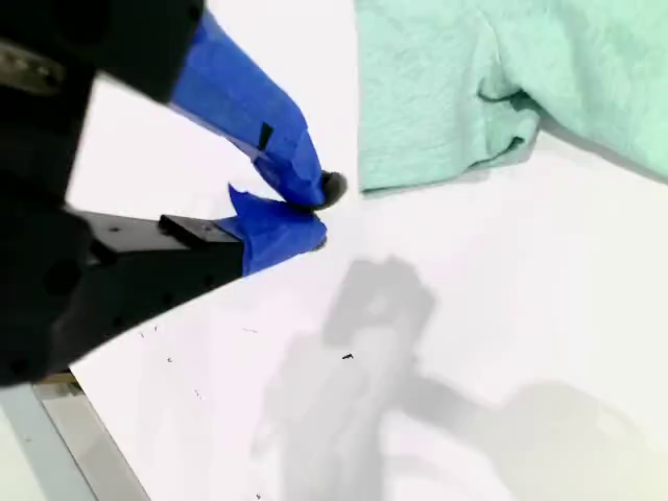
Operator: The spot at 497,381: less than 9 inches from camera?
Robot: Yes.
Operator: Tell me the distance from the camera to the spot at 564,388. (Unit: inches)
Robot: 5.1 inches.
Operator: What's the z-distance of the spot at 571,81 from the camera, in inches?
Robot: 5.2 inches.
